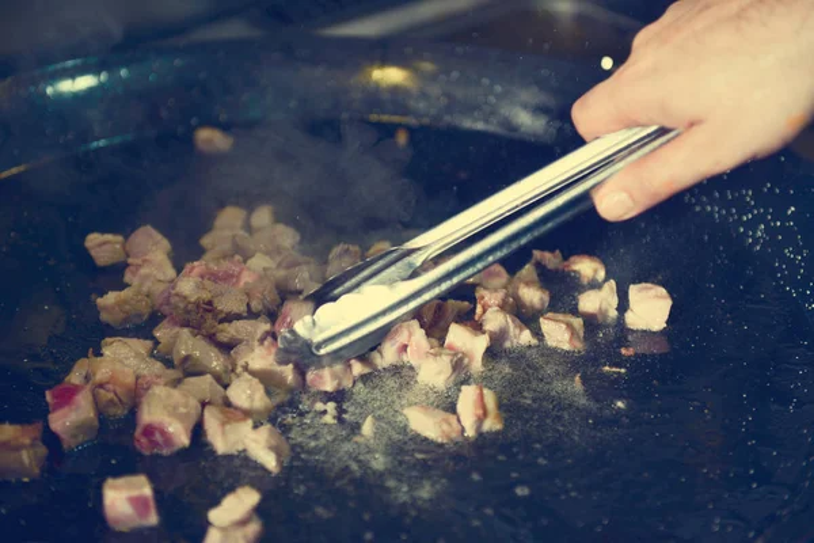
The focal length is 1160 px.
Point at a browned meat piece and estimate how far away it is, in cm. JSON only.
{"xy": [166, 421], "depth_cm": 45.3}
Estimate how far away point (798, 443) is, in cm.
46.7
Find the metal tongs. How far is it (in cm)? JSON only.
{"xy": [506, 238], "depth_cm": 48.9}
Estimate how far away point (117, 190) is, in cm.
59.1
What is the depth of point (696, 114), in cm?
48.3
